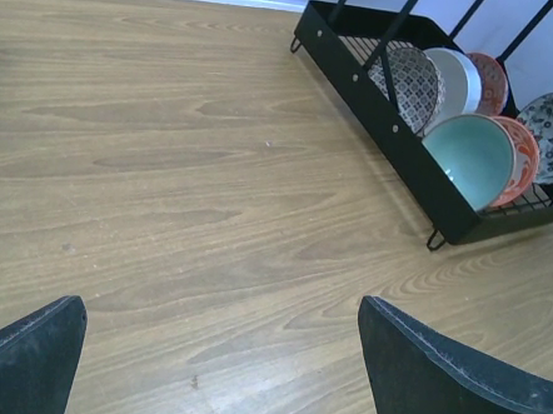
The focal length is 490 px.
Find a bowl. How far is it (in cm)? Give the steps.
Location: (469, 145)
Edges: (449, 119), (504, 189)
Apparent span = sqrt((504 - 449)^2 + (189 - 119)^2) = 89 px
Actual span ≈ 10.9 cm
Distance from the camera = focal length * actual span / apparent span = 490 * 10.9 / 89 = 60.0 cm
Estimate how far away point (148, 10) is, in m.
0.659
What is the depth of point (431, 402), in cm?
9.4
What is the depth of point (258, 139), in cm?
58.3
